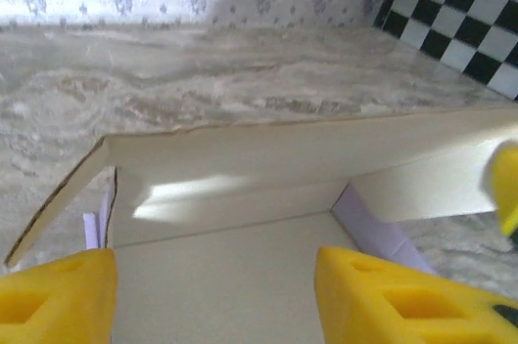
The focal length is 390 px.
my fingertips and the paper box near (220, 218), less than 3 in apart? (Y/N)
N
